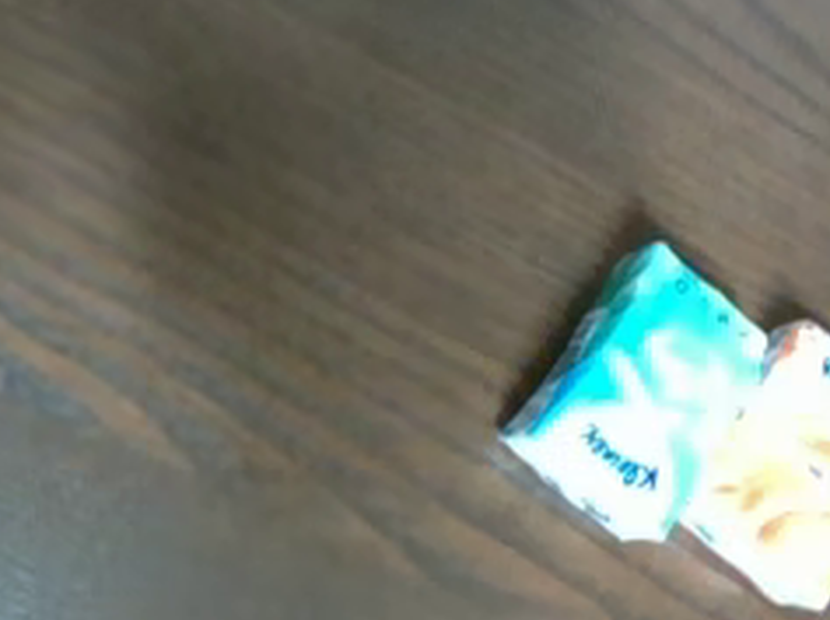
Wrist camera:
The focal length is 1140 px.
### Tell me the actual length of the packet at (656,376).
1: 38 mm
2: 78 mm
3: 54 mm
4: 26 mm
2

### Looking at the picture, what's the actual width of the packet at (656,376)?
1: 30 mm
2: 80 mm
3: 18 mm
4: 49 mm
4

